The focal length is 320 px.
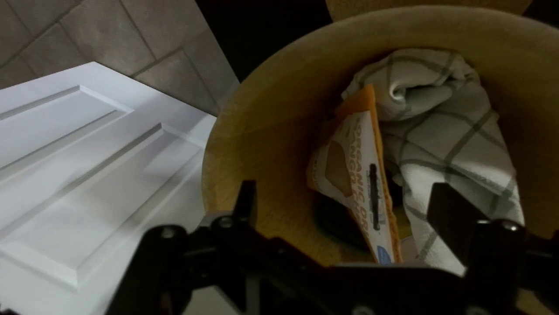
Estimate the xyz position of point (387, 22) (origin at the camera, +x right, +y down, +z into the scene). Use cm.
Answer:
(5.8, -7.4, 17.5)

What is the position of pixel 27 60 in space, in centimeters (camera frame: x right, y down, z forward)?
(-109.1, -42.1, 137.8)

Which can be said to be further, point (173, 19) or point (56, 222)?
point (173, 19)

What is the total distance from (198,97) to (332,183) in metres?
1.051

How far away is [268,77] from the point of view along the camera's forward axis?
20.7cm

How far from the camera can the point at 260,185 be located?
1.013 ft

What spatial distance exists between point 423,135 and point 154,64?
1.194m

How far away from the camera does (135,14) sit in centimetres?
114.0

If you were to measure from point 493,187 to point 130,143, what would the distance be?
3.262 ft

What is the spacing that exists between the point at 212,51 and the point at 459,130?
1048mm

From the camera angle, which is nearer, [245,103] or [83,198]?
[245,103]

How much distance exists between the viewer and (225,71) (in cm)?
116.1

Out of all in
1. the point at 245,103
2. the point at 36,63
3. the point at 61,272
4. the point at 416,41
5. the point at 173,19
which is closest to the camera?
the point at 416,41

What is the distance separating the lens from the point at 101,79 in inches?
47.59

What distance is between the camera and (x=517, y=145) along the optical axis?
258 millimetres

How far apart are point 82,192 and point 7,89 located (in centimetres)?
50.9

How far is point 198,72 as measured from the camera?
1.190 m

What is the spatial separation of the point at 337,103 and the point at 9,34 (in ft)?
5.354

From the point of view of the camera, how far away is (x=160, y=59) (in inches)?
47.41

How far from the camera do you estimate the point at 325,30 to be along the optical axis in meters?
0.184

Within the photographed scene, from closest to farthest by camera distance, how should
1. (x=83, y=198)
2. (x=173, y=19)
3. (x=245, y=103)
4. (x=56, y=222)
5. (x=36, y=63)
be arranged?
1. (x=245, y=103)
2. (x=56, y=222)
3. (x=83, y=198)
4. (x=173, y=19)
5. (x=36, y=63)

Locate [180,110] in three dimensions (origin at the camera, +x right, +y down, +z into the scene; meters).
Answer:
(-0.386, -0.185, 1.218)

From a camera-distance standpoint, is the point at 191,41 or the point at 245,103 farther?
the point at 191,41
